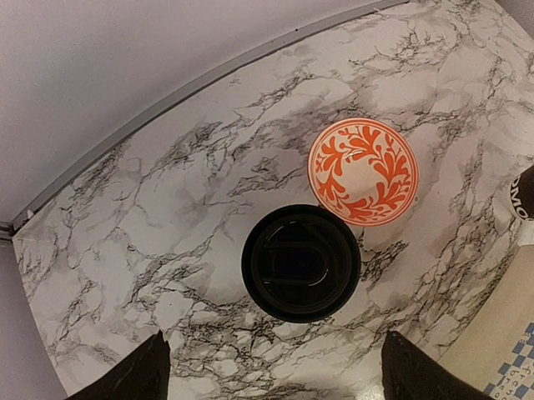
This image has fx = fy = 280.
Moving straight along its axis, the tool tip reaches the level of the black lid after 10 centimeters.
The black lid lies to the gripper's right.
